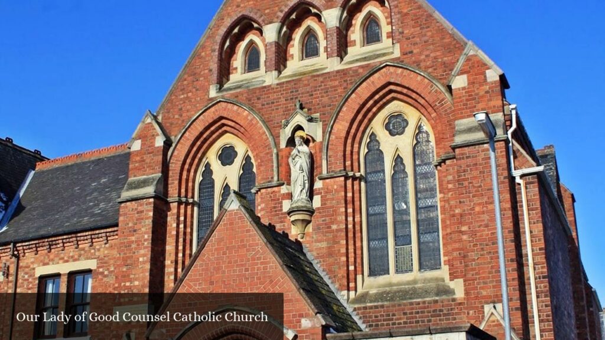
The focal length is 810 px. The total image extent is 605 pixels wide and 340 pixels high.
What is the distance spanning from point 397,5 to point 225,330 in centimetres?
966

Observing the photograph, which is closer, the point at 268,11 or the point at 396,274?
the point at 396,274

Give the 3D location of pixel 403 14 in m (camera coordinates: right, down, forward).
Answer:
(2.61, -4.03, 20.91)

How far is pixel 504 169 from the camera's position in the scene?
1808 centimetres

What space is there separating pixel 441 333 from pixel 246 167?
29.1 ft

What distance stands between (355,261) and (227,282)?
375 cm

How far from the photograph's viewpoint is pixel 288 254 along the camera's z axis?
17.7 metres

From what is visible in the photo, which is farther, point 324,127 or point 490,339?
point 324,127

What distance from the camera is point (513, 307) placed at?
16.9 meters

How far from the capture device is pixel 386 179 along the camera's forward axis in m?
20.0

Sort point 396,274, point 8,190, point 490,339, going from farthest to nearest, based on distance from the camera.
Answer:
point 8,190, point 396,274, point 490,339

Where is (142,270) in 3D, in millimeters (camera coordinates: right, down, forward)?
(-4115, 2569, 20734)

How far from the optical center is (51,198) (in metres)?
26.4

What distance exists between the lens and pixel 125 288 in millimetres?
20750

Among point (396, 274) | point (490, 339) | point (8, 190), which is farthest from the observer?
point (8, 190)

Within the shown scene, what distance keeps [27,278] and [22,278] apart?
7.2 inches

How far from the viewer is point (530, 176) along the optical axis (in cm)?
1814

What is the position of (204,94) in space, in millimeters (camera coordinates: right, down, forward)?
(-2749, -2118, 22719)

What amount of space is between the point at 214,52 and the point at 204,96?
134 cm

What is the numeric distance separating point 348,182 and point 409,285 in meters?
3.05

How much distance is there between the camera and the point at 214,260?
17.3 metres

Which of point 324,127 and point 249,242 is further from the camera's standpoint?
point 324,127

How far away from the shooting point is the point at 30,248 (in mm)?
23891
